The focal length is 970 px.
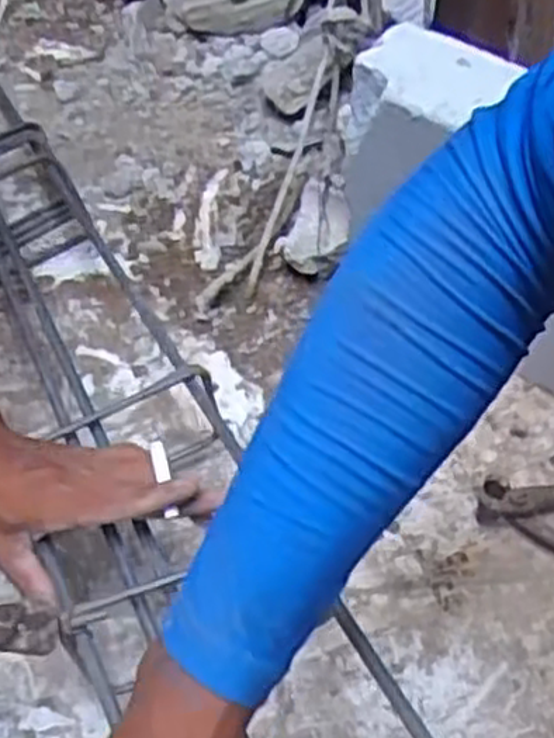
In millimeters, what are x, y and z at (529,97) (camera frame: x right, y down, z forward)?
(89, -95, 350)

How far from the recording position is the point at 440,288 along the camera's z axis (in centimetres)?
35.2

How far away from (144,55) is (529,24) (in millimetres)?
436

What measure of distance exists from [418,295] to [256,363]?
42.2 centimetres

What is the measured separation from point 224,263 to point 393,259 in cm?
50.8

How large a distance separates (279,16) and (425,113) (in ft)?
1.39

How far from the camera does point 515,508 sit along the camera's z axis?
64.7 centimetres

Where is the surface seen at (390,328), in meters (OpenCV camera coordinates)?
(0.041, -0.014, 0.354)

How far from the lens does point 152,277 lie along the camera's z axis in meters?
0.85

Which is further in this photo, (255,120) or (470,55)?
(255,120)

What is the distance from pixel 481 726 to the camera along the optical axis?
1.868 ft

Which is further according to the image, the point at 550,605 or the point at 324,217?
the point at 324,217

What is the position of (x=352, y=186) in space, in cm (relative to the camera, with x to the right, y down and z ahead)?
(5.7, -13.5, 73.6)

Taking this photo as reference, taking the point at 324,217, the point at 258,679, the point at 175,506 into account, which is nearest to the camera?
the point at 258,679

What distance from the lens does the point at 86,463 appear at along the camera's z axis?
0.57 m

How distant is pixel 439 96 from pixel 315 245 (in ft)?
0.62

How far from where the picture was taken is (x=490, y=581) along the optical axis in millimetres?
632

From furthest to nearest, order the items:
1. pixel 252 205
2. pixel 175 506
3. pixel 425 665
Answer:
pixel 252 205
pixel 425 665
pixel 175 506

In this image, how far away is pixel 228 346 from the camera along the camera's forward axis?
78.3 cm

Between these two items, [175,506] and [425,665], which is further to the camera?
[425,665]

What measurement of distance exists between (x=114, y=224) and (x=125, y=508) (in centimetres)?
42.9

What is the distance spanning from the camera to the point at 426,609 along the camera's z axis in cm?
62.2

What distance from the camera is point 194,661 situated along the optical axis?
352 millimetres
